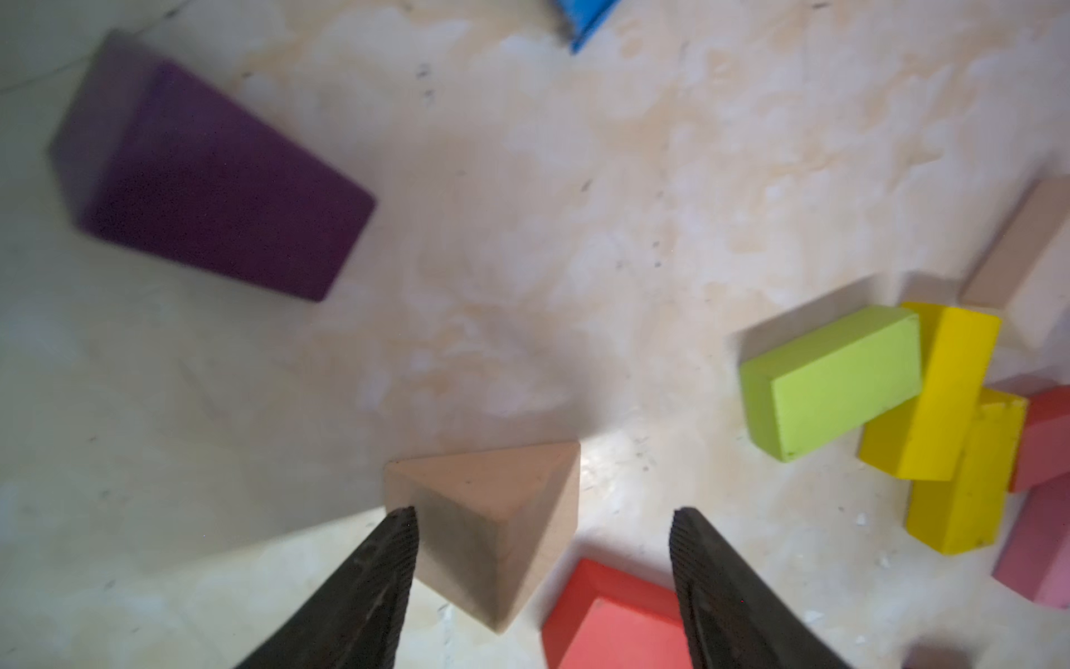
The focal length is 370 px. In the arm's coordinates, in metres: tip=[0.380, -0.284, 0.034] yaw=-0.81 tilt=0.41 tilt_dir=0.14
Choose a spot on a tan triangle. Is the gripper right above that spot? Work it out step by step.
Tan triangle: pixel (491, 520)
Spot straight below the gripper: (539, 532)
Error right in the picture ≈ -0.014 m
Error up in the picture ≈ 0.012 m
Picture right, in the arm's axes = (cos(yaw), sin(yaw)) = (cos(-0.81), sin(-0.81)) = (0.689, -0.724)
Picture up, in the arm's axes = (-sin(yaw), cos(yaw)) = (0.724, 0.689)
Move = error right × picture right + error up × picture up = -0.014 × (0.689, -0.724) + 0.012 × (0.724, 0.689) = (-0.001, 0.018) m
New position = tip + move = (0.380, -0.284) + (-0.001, 0.018) = (0.379, -0.266) m
Distance to move = √((-0.001)² + 0.018²) = 0.018 m
Lined up (within 0.02 m)? 0.018 < 0.02, so yes
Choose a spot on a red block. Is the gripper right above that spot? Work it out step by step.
Red block: pixel (614, 626)
Spot straight below the gripper: (539, 532)
Error right in the picture ≈ 0.026 m
Error up in the picture ≈ -0.040 m
Picture right, in the arm's axes = (cos(yaw), sin(yaw)) = (cos(-0.81), sin(-0.81)) = (0.689, -0.724)
Picture up, in the arm's axes = (-sin(yaw), cos(yaw)) = (0.724, 0.689)
Move = error right × picture right + error up × picture up = 0.026 × (0.689, -0.724) + (-0.040) × (0.724, 0.689) = (-0.011, -0.046) m
New position = tip + move = (0.380, -0.284) + (-0.011, -0.046) = (0.369, -0.330) m
Distance to move = √((-0.011)² + (-0.046)²) = 0.047 m
Lined up (within 0.02 m)? 0.047 ≥ 0.02, so no
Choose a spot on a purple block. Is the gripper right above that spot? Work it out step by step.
Purple block: pixel (213, 192)
Spot straight below the gripper: (539, 532)
Error right in the picture ≈ -0.061 m
Error up in the picture ≈ 0.076 m
Picture right, in the arm's axes = (cos(yaw), sin(yaw)) = (cos(-0.81), sin(-0.81)) = (0.689, -0.724)
Picture up, in the arm's axes = (-sin(yaw), cos(yaw)) = (0.724, 0.689)
Move = error right × picture right + error up × picture up = -0.061 × (0.689, -0.724) + 0.076 × (0.724, 0.689) = (0.013, 0.097) m
New position = tip + move = (0.380, -0.284) + (0.013, 0.097) = (0.393, -0.187) m
Distance to move = √(0.013² + 0.097²) = 0.098 m
Lined up (within 0.02 m)? 0.098 ≥ 0.02, so no
